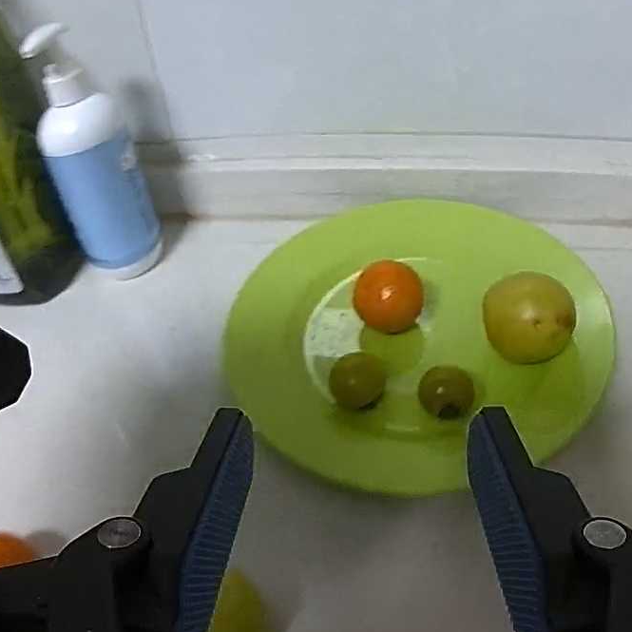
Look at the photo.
- The yellow-green pear at (530, 317) — how wide is it in reality?
- 0.05m
- Give me the depth of the lime green plate at (580, 398).
- 0.27m
- I'd like to know the distance between the green apple at (239, 622) and the lime green plate at (580, 398).
- 0.19m
